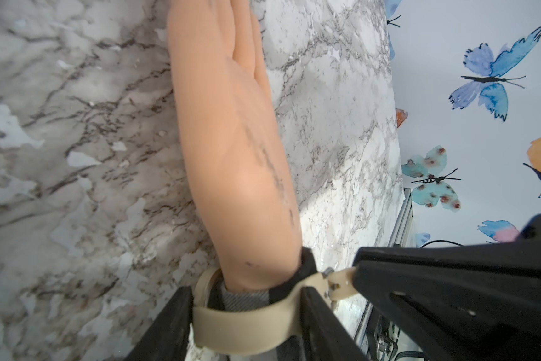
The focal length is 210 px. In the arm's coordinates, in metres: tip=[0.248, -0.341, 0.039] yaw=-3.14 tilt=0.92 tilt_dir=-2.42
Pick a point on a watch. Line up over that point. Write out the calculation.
Watch: at (241, 323)
Spot straight below the gripper: (242, 295)
Gap right in the picture ≈ -0.017 m
Gap up in the picture ≈ 0.002 m
Picture right, in the arm's axes = (cos(yaw), sin(yaw)) = (cos(-3.14), sin(-3.14)) = (-1.000, -0.002)
Picture up, in the arm's axes = (-sin(yaw), cos(yaw)) = (0.002, -1.000)
Move = gap right · picture right + gap up · picture up = -0.017 · (-1.000, -0.002) + 0.002 · (0.002, -1.000) = (0.017, -0.002) m
Target = tip + move = (0.248, -0.341) + (0.017, -0.002) = (0.265, -0.343) m
Distance to move = √(0.017² + (-0.002)²) = 0.017 m
Lined up before the move (within 0.02 m)? 0.017 < 0.02, so yes
